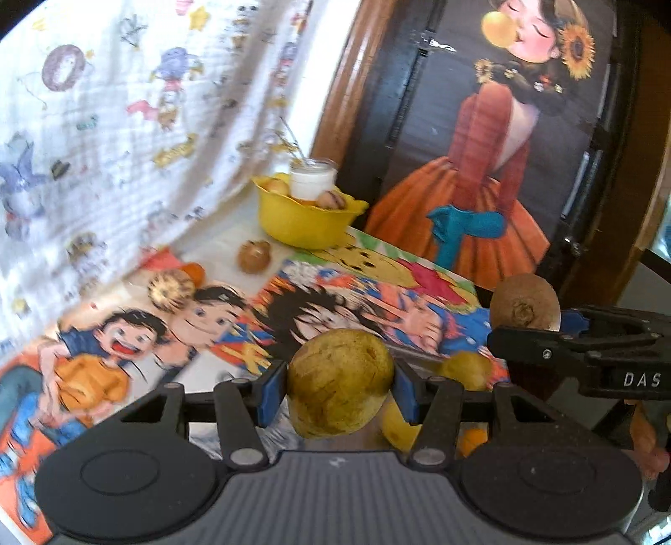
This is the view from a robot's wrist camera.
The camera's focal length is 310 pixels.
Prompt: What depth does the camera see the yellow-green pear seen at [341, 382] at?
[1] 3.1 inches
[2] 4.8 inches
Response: 2

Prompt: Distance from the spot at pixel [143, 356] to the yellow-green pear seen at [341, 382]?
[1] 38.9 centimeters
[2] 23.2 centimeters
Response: 2

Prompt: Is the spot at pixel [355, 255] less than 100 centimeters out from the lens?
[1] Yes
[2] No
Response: 1

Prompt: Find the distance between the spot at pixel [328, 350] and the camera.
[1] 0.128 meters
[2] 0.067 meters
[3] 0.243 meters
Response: 1

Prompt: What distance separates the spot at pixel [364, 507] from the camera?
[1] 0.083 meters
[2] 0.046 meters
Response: 2

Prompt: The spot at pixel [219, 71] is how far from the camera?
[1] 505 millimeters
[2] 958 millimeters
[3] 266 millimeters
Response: 3

